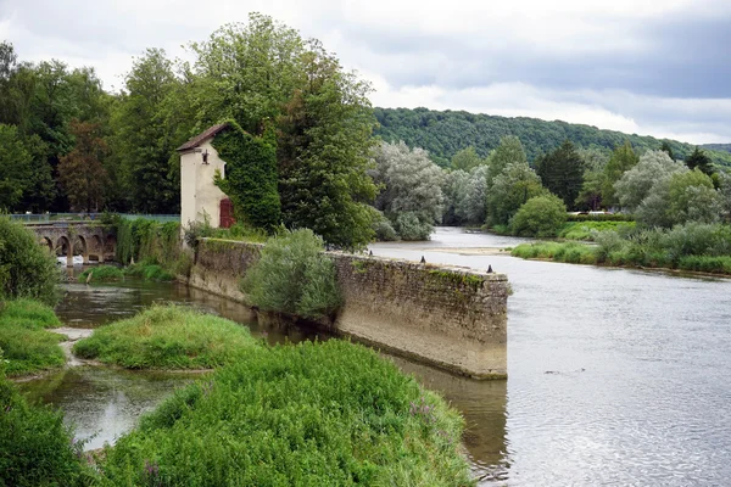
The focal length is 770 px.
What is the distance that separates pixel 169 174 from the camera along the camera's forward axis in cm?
4709

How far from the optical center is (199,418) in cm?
962

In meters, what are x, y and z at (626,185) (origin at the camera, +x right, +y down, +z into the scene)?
(23.14, -5.12, 68.38)

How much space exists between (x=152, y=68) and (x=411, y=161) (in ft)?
84.9

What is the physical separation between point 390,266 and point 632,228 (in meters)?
40.4

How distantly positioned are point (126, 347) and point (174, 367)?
5.19 ft

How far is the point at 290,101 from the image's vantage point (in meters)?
36.0

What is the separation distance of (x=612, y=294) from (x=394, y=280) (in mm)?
15024

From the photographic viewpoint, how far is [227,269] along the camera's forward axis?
111ft

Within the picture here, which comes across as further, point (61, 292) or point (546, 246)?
point (546, 246)

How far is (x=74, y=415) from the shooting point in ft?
46.2

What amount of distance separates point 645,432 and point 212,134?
89.8 feet

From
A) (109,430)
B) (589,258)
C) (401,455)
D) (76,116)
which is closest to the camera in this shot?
(401,455)

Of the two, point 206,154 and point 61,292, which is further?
point 206,154

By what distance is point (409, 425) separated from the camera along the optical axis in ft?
35.2

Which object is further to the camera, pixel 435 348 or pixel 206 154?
pixel 206 154

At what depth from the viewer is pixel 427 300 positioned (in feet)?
65.0

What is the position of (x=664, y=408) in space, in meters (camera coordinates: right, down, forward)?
(6.05, 3.34, 15.62)

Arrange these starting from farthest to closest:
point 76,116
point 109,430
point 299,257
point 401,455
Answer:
point 76,116 → point 299,257 → point 109,430 → point 401,455

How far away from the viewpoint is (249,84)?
40.3 meters

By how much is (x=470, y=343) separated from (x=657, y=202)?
144ft

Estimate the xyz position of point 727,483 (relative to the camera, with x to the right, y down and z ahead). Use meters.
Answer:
(5.43, 3.61, 11.58)

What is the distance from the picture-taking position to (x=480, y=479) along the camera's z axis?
1129 centimetres
